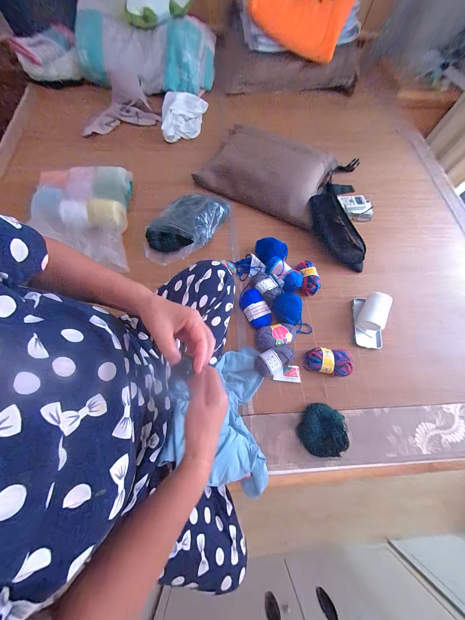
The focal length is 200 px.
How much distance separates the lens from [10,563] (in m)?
0.144

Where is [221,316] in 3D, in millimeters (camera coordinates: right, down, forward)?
(-26, 16, 457)

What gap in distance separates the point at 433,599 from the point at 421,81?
9.009 feet

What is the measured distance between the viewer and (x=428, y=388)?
20.99 inches

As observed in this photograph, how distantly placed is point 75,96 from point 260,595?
7.013 ft

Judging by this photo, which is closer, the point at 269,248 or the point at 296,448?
the point at 296,448

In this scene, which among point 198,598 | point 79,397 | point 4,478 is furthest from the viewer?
point 198,598

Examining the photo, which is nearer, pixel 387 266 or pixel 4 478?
pixel 4 478

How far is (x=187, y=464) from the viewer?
0.262m

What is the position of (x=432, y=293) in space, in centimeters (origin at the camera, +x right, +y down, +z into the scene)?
(64.7, -5.2, 63.6)

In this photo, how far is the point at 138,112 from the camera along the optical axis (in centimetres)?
94.2

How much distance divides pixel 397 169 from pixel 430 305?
76.5 cm

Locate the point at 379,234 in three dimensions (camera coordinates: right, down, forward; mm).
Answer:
(546, -282, 730)

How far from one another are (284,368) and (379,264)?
49.8 centimetres

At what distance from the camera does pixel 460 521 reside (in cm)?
82.5

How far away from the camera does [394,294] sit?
0.624 metres

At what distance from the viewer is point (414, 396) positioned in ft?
1.719

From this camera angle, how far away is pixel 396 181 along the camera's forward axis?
89.7 centimetres

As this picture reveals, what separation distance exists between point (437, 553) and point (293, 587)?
557 millimetres

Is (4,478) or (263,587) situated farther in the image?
(263,587)

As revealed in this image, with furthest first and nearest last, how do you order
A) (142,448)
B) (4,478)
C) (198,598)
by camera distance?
1. (198,598)
2. (142,448)
3. (4,478)

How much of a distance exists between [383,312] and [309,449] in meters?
0.410

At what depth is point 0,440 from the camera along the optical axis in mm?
168
